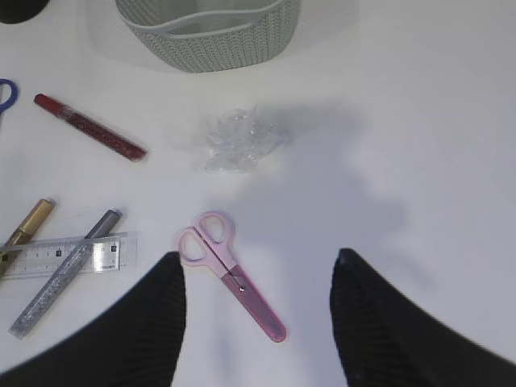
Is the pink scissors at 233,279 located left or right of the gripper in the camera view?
Left
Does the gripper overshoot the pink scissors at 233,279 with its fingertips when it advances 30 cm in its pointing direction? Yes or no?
Yes
